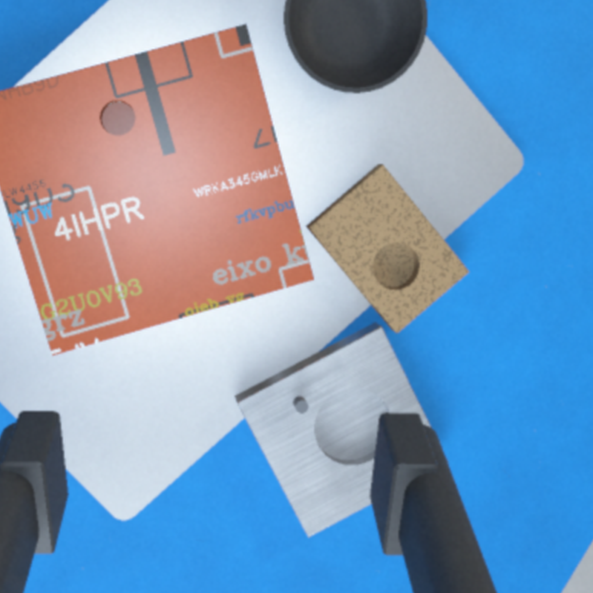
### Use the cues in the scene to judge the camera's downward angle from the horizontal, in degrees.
76°.

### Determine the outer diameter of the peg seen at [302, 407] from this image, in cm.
0.8 cm.

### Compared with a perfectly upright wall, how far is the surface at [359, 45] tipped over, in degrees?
90°.

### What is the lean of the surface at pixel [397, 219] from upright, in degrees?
90°.

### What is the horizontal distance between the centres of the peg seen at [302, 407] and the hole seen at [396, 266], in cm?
10.1 cm.

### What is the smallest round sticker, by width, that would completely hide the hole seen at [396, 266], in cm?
2.9 cm.

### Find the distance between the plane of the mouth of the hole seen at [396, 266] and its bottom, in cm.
1.0 cm.

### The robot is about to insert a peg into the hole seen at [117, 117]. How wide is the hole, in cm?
2.0 cm.

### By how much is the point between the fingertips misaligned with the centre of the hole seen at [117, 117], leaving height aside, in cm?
9.0 cm.

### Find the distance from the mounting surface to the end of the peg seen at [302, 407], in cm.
0.9 cm.

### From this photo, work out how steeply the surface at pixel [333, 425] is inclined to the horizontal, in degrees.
0°.

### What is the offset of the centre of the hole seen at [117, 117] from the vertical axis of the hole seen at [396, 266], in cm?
18.6 cm.

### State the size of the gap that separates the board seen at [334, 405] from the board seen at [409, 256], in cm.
0.5 cm.

